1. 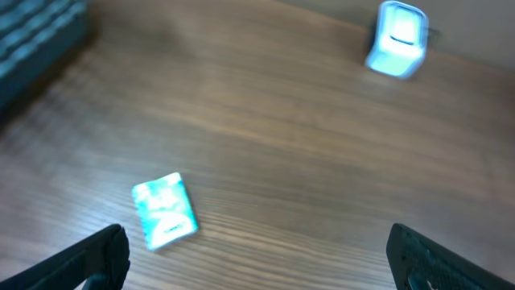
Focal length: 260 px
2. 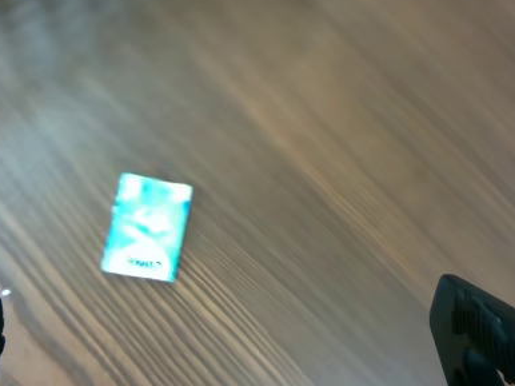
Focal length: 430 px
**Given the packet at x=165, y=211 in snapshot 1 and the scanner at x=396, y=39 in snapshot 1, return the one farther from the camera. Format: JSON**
{"answer": "scanner"}

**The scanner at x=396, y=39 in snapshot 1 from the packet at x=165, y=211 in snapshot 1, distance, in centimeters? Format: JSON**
{"answer_cm": 50.4}

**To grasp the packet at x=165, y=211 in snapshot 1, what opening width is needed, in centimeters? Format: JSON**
{"answer_cm": 5.7}

